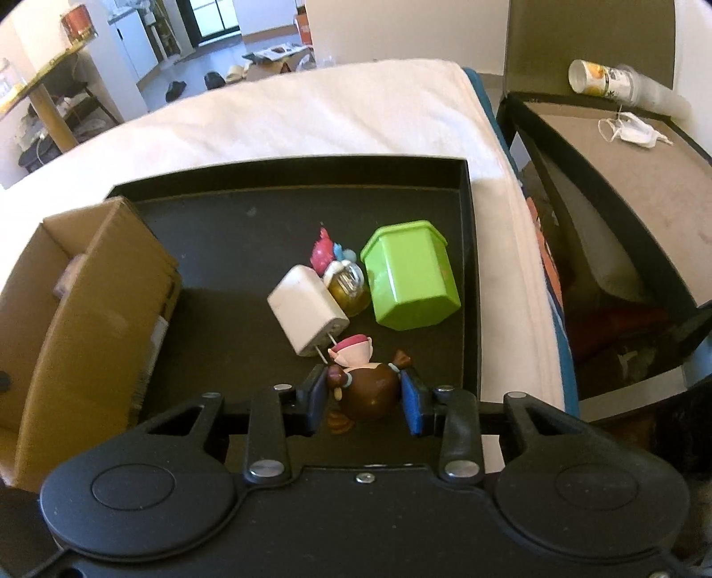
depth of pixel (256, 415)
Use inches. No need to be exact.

About 3 inches

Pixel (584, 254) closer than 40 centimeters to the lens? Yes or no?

Yes

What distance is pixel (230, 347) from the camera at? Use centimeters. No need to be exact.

About 22 centimeters

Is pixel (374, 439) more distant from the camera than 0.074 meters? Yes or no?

Yes

